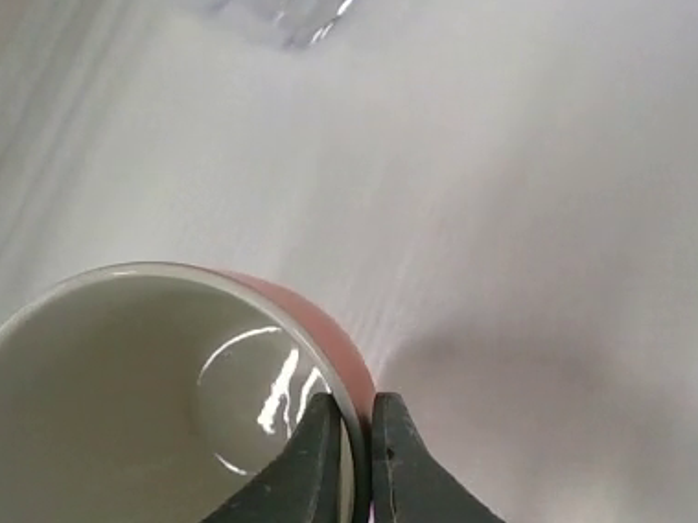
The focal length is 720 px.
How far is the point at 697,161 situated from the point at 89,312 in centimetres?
18.2

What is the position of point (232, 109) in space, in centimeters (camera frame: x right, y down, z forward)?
(-5.3, -6.9, 33.9)

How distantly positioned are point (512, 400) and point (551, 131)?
9.4 cm

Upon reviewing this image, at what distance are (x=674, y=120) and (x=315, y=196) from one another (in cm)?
14.1

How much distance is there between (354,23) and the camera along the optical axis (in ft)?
1.008

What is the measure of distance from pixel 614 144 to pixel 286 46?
5.97 inches

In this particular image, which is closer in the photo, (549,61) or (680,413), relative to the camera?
(680,413)

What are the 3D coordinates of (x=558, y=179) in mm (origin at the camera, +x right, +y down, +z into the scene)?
(72, -28, 246)

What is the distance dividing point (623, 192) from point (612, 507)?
101mm

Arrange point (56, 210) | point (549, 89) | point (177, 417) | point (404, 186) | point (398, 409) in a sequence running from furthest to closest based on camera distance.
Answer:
point (56, 210) > point (404, 186) > point (549, 89) > point (177, 417) > point (398, 409)

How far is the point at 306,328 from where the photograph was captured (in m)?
0.139

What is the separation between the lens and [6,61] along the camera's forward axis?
1.477 ft

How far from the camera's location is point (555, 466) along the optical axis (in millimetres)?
230

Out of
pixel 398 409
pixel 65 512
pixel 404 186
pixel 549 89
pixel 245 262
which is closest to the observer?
pixel 398 409

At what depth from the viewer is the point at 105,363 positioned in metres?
0.170

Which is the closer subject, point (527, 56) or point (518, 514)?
point (518, 514)

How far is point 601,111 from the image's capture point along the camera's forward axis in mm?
242

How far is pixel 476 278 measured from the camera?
25.7 centimetres

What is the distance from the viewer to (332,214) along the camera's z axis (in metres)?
0.297

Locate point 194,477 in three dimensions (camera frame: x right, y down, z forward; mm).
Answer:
(-41, 58, 191)

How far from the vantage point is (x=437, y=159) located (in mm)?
274

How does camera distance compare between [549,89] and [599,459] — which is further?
[549,89]
